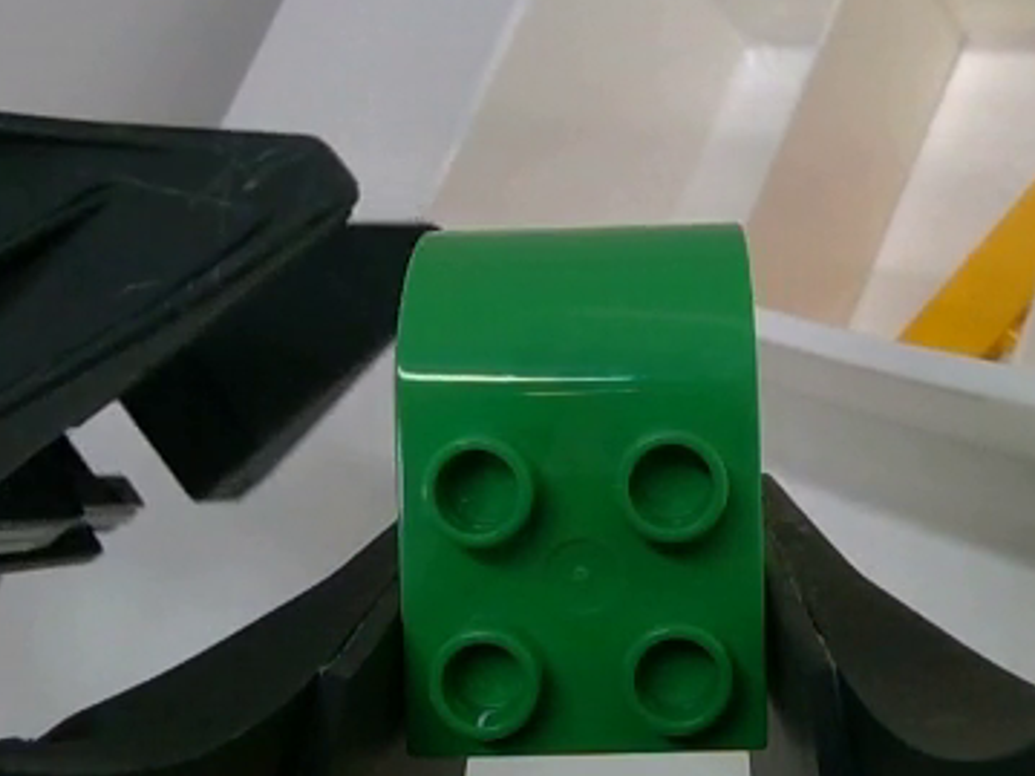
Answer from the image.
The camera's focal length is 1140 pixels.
A robot reported the yellow lego at [970, 318] as the less distant object compared with the small green square plastic brick at [578, 419]. Was that report accurate? No
If the small green square plastic brick at [578, 419] is pushed straight away from the yellow lego at [970, 318], which way does the small green square plastic brick at [578, 419] slide in the image, right or left? Left
Assuming they are the same real size, which would fill more of this camera's frame, the yellow lego at [970, 318] or the small green square plastic brick at [578, 419]? The small green square plastic brick
Would a person facing the camera need to reach to their left to get the yellow lego at [970, 318]? Yes
